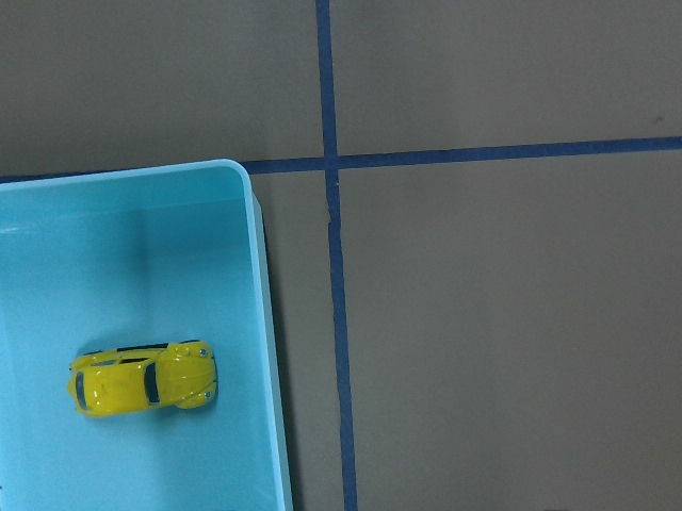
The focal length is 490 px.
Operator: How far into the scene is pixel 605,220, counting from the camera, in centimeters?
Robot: About 39.5 cm.
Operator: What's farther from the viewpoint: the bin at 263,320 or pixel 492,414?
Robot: The farther one is pixel 492,414.
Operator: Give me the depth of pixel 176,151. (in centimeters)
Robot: About 38.5 cm.
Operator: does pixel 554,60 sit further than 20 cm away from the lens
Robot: Yes.
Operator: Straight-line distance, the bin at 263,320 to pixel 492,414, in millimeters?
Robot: Just about 211 mm.
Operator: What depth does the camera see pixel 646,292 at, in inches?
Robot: 15.6 in.
